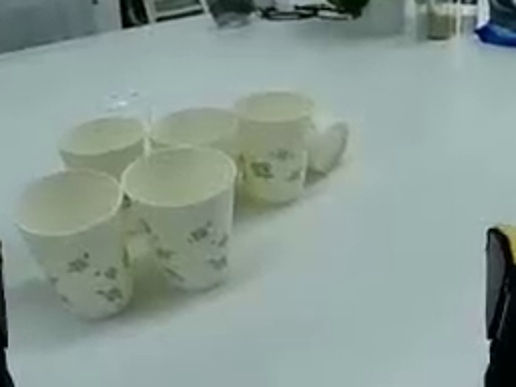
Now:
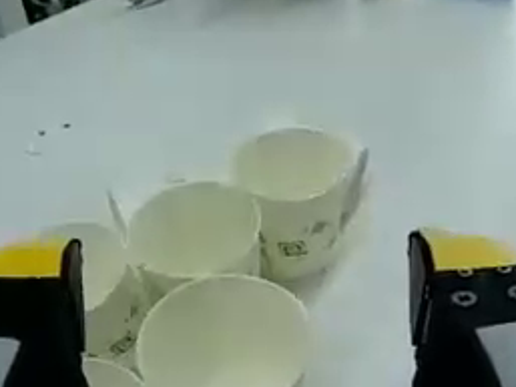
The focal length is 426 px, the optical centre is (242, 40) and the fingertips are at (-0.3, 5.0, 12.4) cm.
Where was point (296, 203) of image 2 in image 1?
[263, 125]
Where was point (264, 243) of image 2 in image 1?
[242, 163]
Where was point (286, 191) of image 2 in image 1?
[259, 116]
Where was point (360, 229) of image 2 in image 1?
[331, 185]
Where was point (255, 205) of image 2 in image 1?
[235, 121]
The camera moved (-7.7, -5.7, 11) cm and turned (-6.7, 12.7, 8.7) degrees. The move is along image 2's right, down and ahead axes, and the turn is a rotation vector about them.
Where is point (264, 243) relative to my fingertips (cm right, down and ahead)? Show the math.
In image 1: (242, 163)
Lens distortion: too large to triangulate
Depth by eye ≈ 24.0 cm
Right of the camera ≈ 1.3 cm
Down from the camera ≈ 12.5 cm
From the fingertips = (right, down, depth) - fingertips = (1.3, 12.5, 24.0) - (-0.3, 5.0, 12.4) = (1.6, 7.5, 11.6) cm
Between the fingers? no
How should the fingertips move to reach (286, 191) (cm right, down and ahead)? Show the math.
In image 1: (259, 116)
Lens distortion: small
Without the rotation = (259, 116) rotated by (6.7, -12.7, -8.7) degrees = (172, 70)
Disparity in y = 70 - 191 = -121 px
Pixels from centre = 70 - 40 = 30 px
Depth = (focal length · move down - pixels from centre · move ahead) / disparity = (426 · (-5.7) - 30 · 11) / (-121) = (-2428.2 - 330) / (-121) = -2758.2 / (-121) = 22.8 cm
Right of the camera ≈ 2.4 cm
Down from the camera ≈ 8.5 cm
From the fingertips = (right, down, depth) - fingertips = (2.4, 8.5, 22.8) - (-0.3, 5.0, 12.4) = (2.7, 3.5, 10.4) cm
Between the fingers? no
